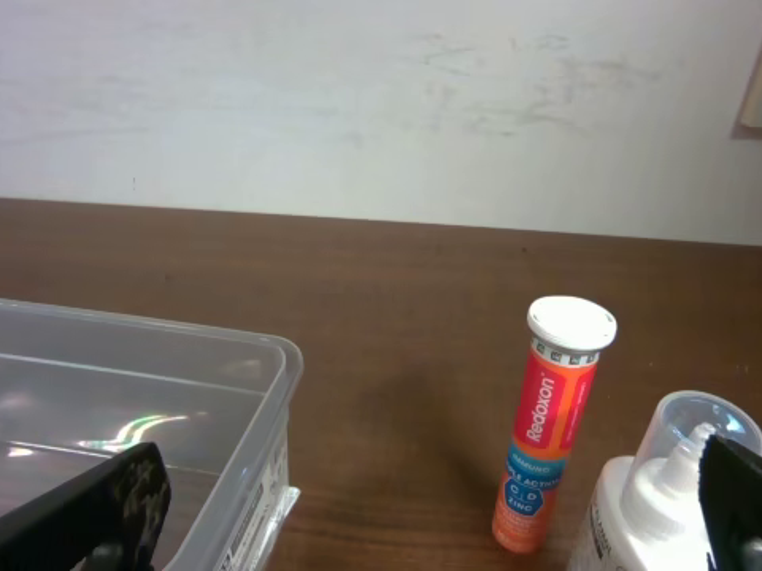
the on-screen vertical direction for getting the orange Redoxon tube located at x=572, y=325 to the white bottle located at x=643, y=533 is down
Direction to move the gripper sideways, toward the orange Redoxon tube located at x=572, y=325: right.
